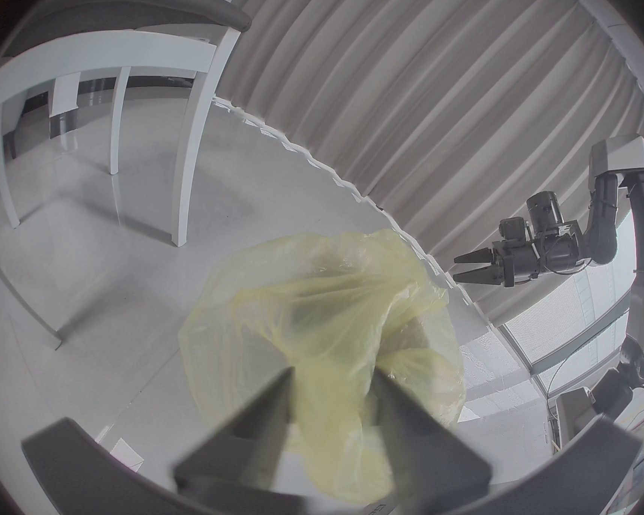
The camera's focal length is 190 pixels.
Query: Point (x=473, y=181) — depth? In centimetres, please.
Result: 96.5 cm
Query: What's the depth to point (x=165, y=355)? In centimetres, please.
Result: 25.1 cm
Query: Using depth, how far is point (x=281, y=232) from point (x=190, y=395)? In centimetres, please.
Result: 49.5 cm
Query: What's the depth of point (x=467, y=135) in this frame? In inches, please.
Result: 34.4 in
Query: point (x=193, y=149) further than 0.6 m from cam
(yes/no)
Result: no
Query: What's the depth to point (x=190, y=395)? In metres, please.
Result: 0.235 m
